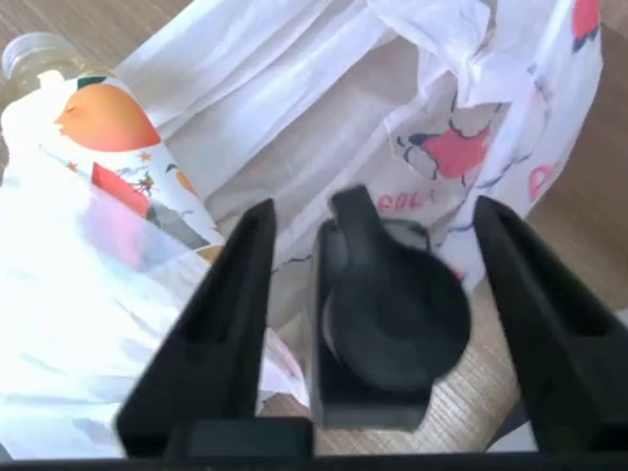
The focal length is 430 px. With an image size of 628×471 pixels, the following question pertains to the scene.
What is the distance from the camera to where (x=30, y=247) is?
0.172 metres

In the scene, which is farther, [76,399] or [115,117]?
[115,117]

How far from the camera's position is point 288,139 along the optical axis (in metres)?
0.250

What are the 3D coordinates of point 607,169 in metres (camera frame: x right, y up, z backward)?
(0.206, 0.046, -0.285)

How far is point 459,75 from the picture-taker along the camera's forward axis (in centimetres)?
26.9

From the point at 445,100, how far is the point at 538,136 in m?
0.103

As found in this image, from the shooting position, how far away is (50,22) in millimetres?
300

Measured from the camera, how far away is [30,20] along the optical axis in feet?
0.981

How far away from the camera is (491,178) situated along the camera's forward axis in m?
0.179

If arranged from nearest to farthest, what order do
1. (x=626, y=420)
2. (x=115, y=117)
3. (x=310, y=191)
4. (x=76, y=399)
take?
(x=626, y=420) → (x=76, y=399) → (x=115, y=117) → (x=310, y=191)

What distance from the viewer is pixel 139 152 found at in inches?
7.46

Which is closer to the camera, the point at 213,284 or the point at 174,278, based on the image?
the point at 213,284

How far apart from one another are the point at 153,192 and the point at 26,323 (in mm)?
68

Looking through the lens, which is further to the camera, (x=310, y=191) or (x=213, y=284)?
(x=310, y=191)

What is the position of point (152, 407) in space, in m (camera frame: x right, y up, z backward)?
(-0.025, -0.027, -0.068)

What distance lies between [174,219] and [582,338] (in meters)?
0.150

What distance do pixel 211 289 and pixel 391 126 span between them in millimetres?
206

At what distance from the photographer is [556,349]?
0.077m

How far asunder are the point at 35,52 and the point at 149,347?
0.168 meters

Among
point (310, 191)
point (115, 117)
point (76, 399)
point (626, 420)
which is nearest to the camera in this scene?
point (626, 420)

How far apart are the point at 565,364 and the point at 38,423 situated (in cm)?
17.4

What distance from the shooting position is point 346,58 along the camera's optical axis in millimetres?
268

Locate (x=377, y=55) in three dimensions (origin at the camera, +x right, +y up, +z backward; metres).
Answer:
(0.043, 0.120, -0.281)
